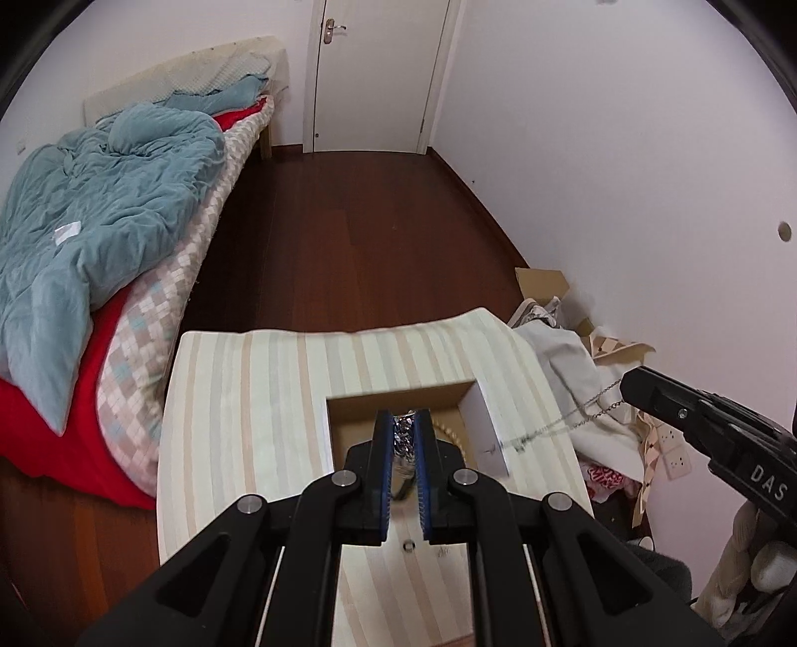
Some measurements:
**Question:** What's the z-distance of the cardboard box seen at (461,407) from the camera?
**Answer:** about 15.2 inches

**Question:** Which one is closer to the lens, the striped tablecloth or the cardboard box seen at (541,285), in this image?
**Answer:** the striped tablecloth

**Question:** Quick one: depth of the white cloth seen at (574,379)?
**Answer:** about 28.5 inches

